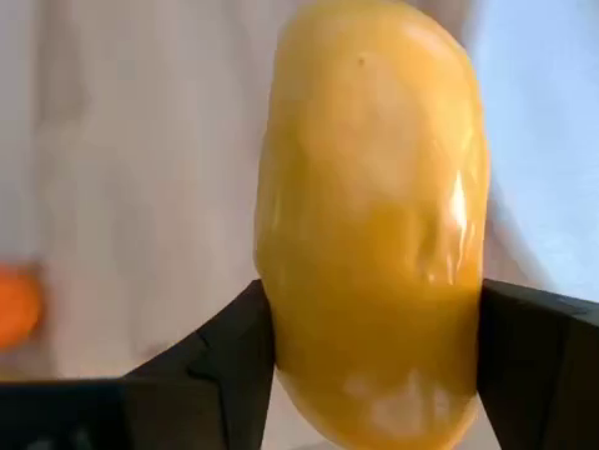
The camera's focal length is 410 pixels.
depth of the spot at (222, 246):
0.210 m
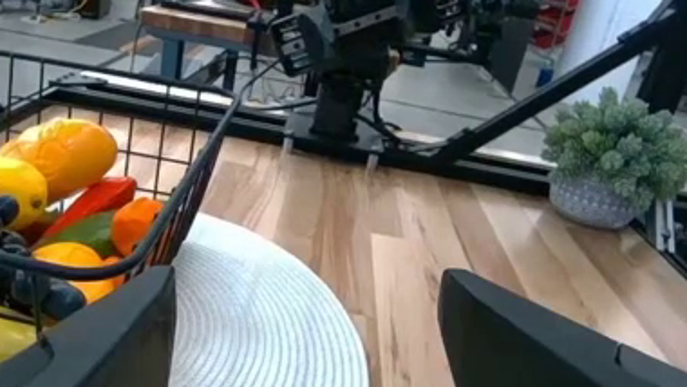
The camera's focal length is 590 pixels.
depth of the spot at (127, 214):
0.375 m
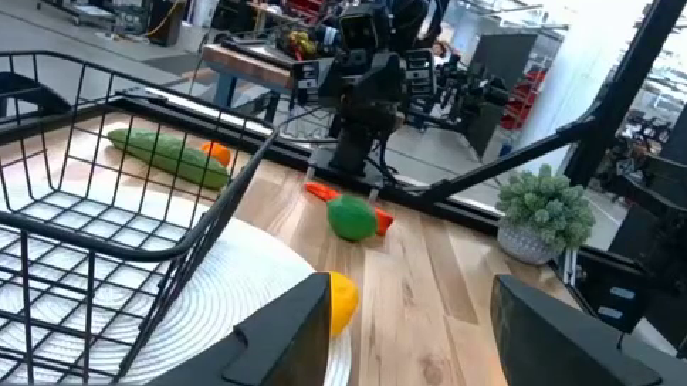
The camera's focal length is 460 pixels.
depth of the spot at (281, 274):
0.442 m
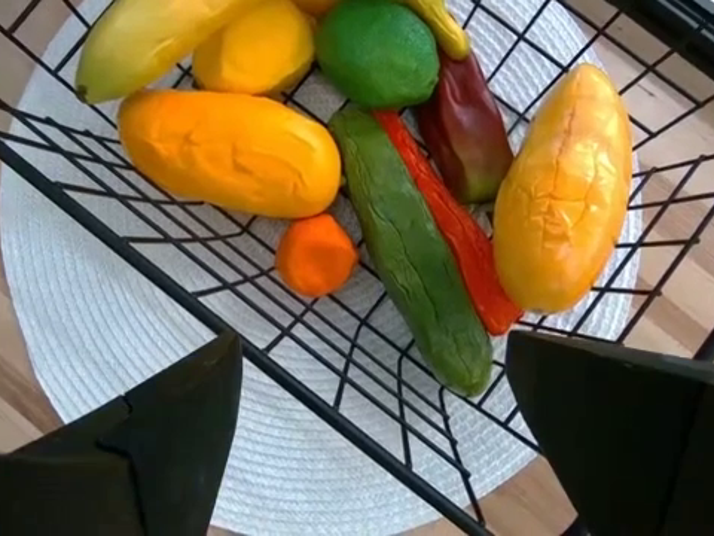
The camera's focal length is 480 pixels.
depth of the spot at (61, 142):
0.272 m
